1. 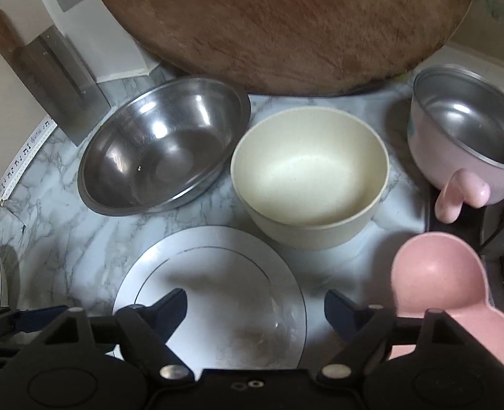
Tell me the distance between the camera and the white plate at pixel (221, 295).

21.1 cm

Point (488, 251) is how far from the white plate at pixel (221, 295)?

22.4 cm

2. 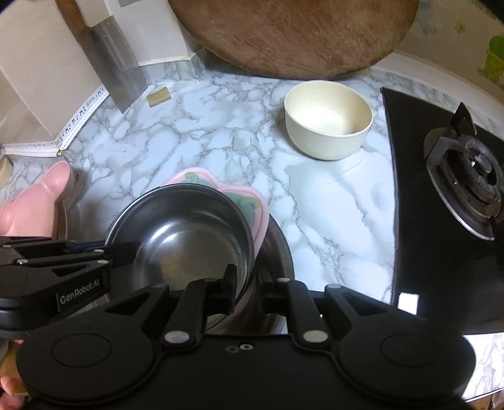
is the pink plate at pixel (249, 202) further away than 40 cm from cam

No

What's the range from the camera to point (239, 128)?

33.7 cm

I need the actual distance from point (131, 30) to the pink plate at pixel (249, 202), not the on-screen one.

45.6 cm

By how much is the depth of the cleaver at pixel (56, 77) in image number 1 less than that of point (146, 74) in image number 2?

10.3 cm

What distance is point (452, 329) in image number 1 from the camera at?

6.5 cm

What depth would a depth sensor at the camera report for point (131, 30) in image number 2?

32.0 cm

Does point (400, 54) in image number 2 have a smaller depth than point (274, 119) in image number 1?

No

